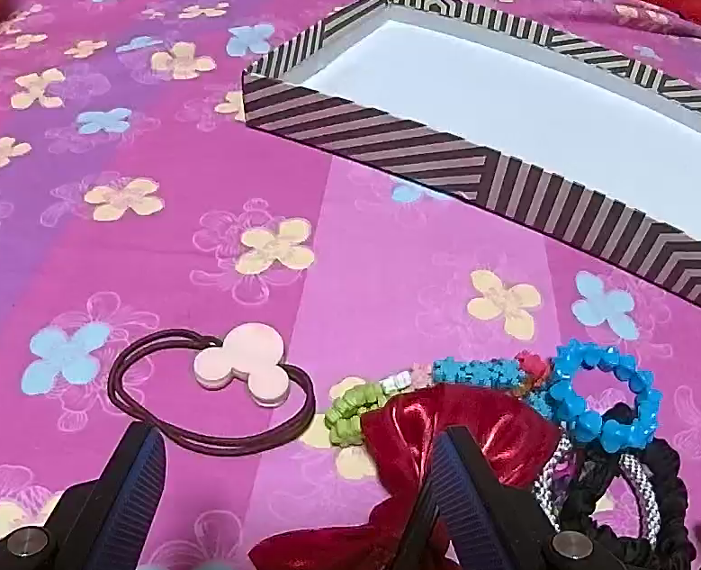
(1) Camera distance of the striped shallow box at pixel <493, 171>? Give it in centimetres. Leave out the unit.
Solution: 26.4
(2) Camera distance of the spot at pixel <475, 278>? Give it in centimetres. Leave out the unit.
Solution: 25.1
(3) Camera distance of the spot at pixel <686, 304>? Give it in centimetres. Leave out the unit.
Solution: 25.5
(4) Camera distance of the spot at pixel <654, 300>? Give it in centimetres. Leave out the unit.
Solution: 25.4
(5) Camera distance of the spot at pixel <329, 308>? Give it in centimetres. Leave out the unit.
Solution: 23.2
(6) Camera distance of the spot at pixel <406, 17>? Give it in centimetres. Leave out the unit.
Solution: 44.7
